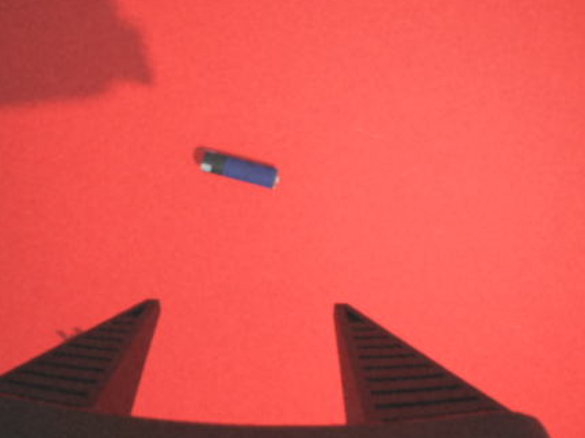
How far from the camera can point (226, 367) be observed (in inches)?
14.15

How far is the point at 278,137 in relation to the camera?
0.272 m

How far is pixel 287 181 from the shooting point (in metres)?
0.285

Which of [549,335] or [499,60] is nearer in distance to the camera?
[499,60]

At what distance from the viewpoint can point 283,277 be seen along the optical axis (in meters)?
0.318

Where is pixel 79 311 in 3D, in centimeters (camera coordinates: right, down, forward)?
(-19.2, 8.3, 33.7)

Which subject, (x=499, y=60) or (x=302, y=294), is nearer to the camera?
(x=499, y=60)

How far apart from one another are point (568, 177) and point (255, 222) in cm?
24.7

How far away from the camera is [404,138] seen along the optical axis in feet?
0.889

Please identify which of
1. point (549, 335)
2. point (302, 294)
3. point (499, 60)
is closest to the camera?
point (499, 60)

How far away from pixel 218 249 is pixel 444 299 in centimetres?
18.7

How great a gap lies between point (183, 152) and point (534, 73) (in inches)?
9.90

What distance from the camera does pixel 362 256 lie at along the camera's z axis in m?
0.309

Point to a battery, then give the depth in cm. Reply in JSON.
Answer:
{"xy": [239, 169], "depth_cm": 26.7}

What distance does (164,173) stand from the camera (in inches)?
11.12

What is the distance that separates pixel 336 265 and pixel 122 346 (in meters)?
0.232

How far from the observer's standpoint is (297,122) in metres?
0.267

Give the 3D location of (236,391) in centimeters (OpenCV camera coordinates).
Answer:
(-5.3, 16.5, 37.4)
